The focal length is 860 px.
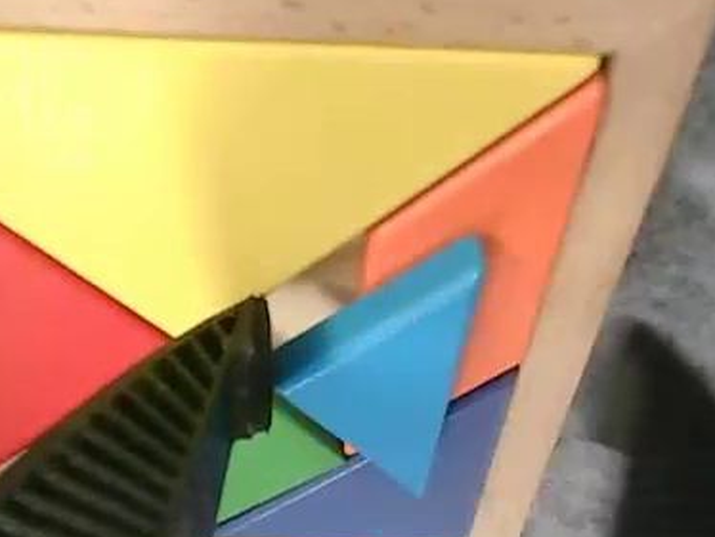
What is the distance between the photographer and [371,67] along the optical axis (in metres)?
0.096

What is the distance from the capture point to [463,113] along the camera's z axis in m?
0.101

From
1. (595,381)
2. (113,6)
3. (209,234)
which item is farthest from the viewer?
(595,381)

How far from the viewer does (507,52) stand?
9.6 centimetres

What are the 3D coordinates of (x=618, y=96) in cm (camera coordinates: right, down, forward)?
(3.1, -2.0, 10.0)

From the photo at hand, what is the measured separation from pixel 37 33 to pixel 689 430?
8.5 cm

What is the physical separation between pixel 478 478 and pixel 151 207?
77mm

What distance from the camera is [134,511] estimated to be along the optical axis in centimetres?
8.9

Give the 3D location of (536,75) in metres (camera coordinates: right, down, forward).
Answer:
(0.021, -0.022, 0.098)

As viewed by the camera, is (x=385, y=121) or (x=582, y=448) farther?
(x=582, y=448)

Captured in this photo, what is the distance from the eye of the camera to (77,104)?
0.320 ft

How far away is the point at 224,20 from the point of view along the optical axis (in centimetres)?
9.1

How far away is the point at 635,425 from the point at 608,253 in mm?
25

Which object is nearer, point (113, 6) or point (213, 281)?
point (113, 6)

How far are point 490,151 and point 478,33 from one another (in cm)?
1.6

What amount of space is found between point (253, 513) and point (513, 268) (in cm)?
7.0

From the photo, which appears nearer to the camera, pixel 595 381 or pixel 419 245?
pixel 419 245

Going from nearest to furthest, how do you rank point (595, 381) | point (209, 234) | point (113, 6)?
point (113, 6)
point (209, 234)
point (595, 381)

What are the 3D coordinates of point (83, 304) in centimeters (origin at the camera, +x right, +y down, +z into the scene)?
(-3.8, 0.5, 11.9)

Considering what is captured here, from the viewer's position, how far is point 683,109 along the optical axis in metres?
0.103

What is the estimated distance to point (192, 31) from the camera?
3.63 inches

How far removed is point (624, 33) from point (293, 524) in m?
0.104

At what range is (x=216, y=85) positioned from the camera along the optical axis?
97 millimetres
